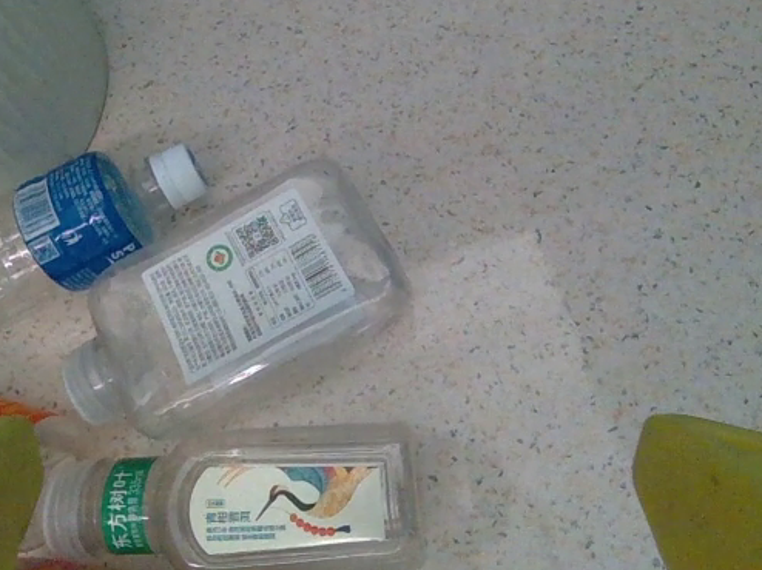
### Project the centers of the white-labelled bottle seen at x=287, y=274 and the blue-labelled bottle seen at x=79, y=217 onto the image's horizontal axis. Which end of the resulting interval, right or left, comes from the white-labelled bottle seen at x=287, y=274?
right

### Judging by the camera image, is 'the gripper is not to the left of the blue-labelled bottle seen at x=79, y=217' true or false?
true

